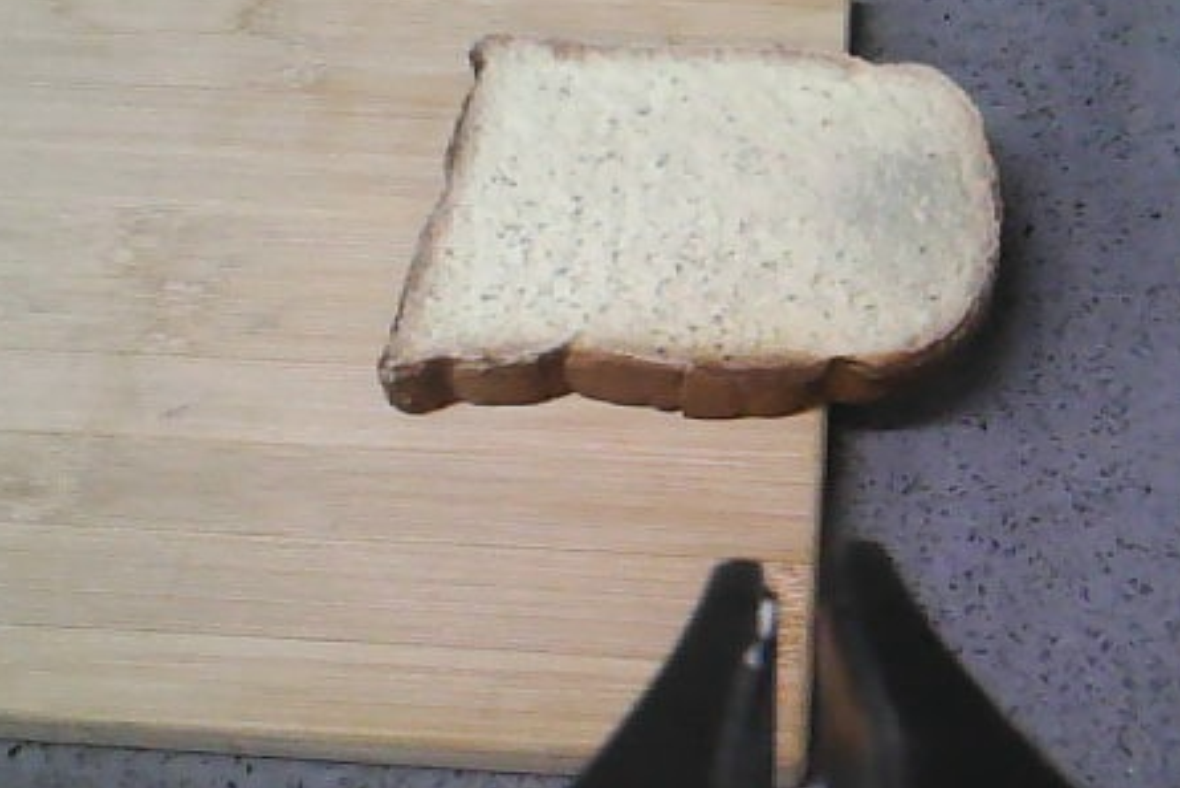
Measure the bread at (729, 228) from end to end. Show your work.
Actual size ~ 13.6 cm
Endpoints: (428, 223), (998, 234)
Apparent size = sqrt((998 - 428)**2 + (234 - 223)**2) = 570 px
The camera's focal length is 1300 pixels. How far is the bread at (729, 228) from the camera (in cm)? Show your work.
Depth = focal length * actual size / apparent size = 1300 * 13.6 / 570 = 31.0 cm
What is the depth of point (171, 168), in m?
0.35
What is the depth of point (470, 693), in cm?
26.1
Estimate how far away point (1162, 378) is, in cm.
32.3
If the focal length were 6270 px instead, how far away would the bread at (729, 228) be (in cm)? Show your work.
Depth = focal length * actual size / apparent size = 6270 * 13.6 / 570 = 149.6 cm
